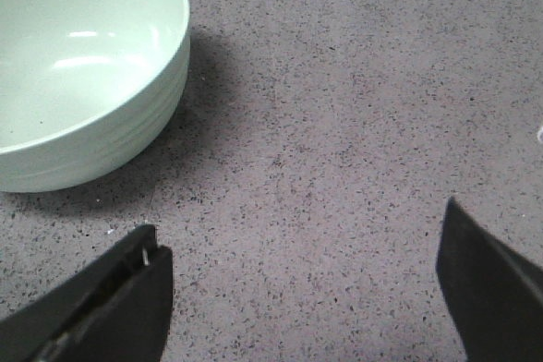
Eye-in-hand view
Prompt: To point the jaws dead-on at the bowl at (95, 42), how much should they move horizontally and vertically in the gripper's own frame? Round it.
Response: Slide 17 cm to the left and 1 cm up.

Prompt: Would a 18 cm advance of the TCP along its approach vector fall short of the bowl? Write 1 for yes and 0 for no.
Response: 1

